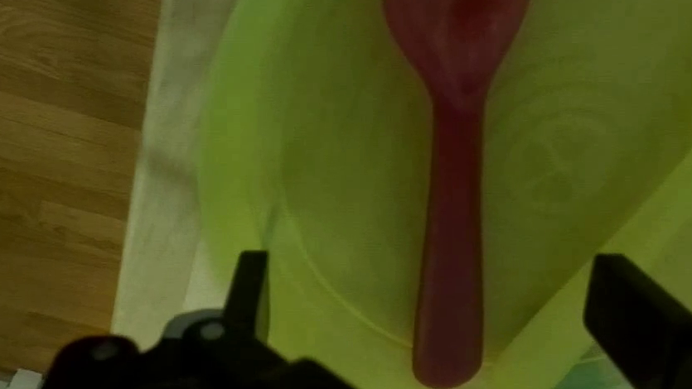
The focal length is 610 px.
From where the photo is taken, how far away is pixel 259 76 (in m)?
0.149

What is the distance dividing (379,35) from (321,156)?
0.036 meters

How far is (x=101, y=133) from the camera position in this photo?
45.61 inches

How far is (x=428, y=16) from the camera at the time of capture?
132 mm

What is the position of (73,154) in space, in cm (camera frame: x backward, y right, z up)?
(-118.5, -54.4, 8.0)

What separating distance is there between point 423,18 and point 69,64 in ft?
3.621

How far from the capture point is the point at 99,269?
1343 millimetres

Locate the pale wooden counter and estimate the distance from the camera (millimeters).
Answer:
(162, 134), 163 millimeters

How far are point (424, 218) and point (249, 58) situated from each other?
6.8 cm

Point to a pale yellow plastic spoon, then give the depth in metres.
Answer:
[676, 195], 0.165 metres

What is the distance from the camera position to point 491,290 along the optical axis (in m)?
0.191

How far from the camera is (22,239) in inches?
51.25

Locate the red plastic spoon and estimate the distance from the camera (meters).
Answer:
(451,200), 0.162 meters

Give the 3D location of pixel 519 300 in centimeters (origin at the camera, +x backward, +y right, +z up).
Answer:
(-19.3, 5.4, -3.3)

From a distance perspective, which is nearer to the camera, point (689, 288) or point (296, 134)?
point (296, 134)

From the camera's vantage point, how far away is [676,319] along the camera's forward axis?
12.9 centimetres

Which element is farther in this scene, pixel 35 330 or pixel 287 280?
pixel 35 330

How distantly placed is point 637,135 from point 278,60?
0.095 metres

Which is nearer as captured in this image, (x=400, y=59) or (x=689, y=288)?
(x=400, y=59)

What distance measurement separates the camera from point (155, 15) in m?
1.035

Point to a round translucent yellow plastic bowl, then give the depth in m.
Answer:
[241, 103], 0.152 m
